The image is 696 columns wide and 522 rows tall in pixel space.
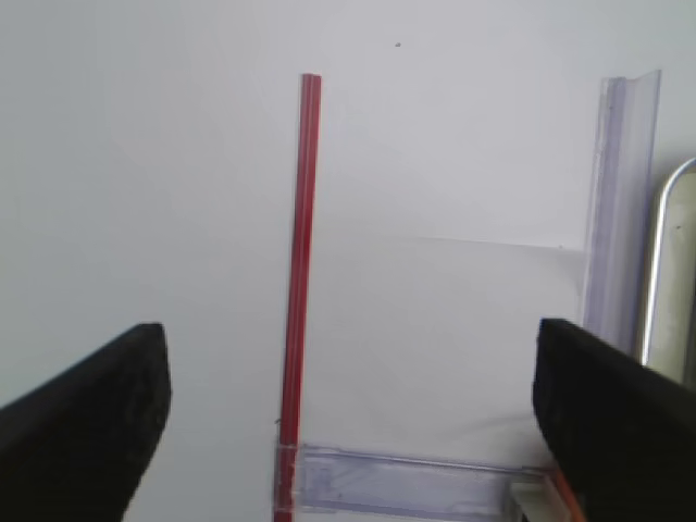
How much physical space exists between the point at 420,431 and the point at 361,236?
0.386 ft

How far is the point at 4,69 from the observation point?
299mm

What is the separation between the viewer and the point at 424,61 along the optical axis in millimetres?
288

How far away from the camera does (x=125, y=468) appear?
0.331 ft

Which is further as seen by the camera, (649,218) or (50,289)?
(50,289)

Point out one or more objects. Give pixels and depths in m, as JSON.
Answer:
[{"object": "tray", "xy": [667, 271], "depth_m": 0.292}, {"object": "red strip", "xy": [303, 271], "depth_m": 0.302}]

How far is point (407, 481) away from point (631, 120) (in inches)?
9.31

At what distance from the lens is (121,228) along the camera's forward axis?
305mm

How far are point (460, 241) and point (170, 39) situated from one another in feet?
0.637

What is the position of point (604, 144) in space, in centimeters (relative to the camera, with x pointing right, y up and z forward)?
(13.6, 4.9, 28.8)

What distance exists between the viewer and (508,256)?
29.6 cm

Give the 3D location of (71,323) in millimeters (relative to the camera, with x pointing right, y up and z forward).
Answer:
(-161, -51, 312)

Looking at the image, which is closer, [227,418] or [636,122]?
[636,122]

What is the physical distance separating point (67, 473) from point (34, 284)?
0.268 meters

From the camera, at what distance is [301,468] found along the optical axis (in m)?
0.314

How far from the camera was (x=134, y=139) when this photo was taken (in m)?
0.299

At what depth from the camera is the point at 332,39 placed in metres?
0.289
